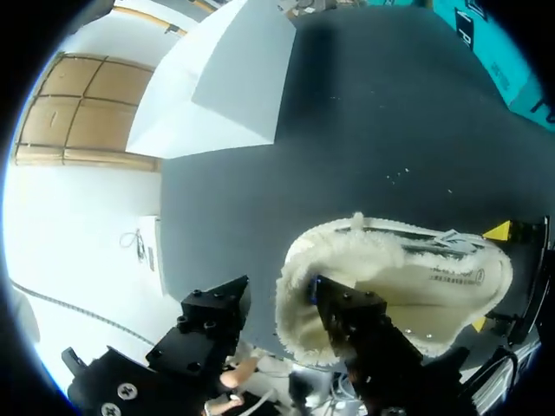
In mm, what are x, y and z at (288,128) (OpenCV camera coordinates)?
(8, -120, 239)

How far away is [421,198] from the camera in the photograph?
0.511 ft

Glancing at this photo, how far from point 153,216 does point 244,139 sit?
870mm

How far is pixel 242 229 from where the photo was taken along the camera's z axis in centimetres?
27.9

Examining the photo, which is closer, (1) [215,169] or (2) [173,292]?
(1) [215,169]

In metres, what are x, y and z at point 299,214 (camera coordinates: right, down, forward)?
(0.021, 0.001, 0.230)

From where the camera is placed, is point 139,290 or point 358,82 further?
point 139,290

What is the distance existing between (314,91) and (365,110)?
8.2 cm

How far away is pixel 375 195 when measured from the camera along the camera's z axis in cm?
18.3

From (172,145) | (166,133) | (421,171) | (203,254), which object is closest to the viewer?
(421,171)

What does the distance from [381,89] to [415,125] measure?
66 millimetres

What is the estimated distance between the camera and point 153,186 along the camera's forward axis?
1.082 meters

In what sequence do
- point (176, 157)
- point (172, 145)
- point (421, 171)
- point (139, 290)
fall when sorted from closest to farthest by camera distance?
1. point (421, 171)
2. point (172, 145)
3. point (176, 157)
4. point (139, 290)

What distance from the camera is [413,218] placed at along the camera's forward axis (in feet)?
0.526

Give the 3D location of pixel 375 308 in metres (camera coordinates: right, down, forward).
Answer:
(0.042, 0.043, 0.067)

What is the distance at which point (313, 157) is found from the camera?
221mm

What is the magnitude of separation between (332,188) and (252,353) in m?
1.520

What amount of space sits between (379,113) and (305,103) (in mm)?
104

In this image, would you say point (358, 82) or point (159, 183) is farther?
point (159, 183)

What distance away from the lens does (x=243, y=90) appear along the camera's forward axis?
0.582 ft

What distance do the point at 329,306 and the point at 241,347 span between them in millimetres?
1677

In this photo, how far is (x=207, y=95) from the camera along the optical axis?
14.1 centimetres

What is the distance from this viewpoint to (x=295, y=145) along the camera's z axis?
0.234 metres
